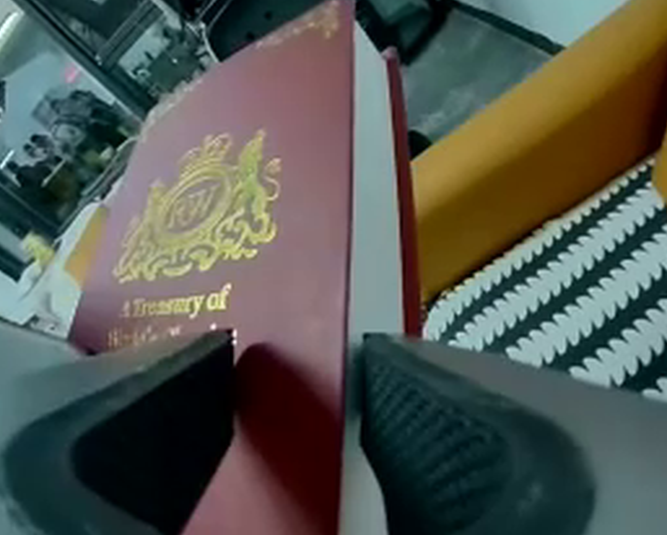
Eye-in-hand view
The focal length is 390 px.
Please compute the straight-line distance between the point at [37, 1] and the book @ [255, 242]. Reply in plain English.
=> Taking depth into account, the point at [37, 1] and the book @ [255, 242] are 260.7 centimetres apart.
The seat @ [642, 292] — depth? Reply in plain English.
=> The distance from the camera to the seat @ [642, 292] is 39.5 centimetres.
What distance separates the point at [266, 331] from the camera? Reply in plain English.
=> The camera is separated from the point at [266, 331] by 12.1 centimetres.
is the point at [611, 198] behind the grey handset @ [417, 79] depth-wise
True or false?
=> No grey handset in view, so I can't say.
